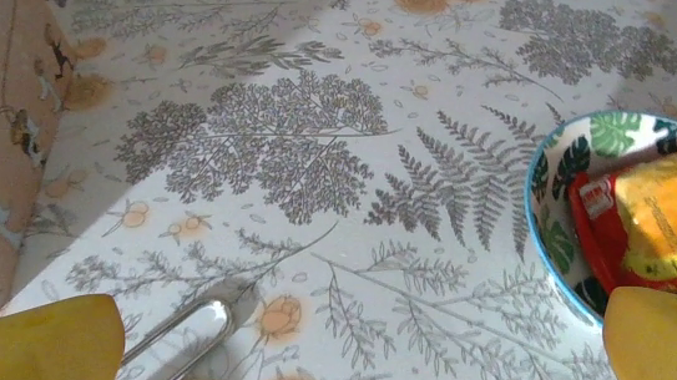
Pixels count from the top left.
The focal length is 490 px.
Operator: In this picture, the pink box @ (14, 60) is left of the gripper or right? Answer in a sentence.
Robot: I'd say left.
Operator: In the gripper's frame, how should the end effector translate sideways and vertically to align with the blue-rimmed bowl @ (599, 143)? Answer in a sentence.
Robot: It's 12.1 centimeters right and 3.7 centimeters down.
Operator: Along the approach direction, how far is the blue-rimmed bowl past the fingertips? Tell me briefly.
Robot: Around 14.8 centimeters forward.
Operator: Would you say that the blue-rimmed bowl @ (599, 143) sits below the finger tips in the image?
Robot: No.
